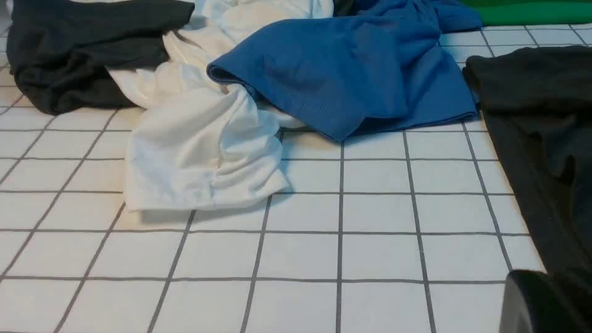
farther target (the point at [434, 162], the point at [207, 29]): the point at [207, 29]
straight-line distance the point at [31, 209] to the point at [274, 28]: 23 centimeters
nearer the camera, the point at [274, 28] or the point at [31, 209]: the point at [31, 209]
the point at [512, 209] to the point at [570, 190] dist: 4 centimeters
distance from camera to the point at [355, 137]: 44 centimeters
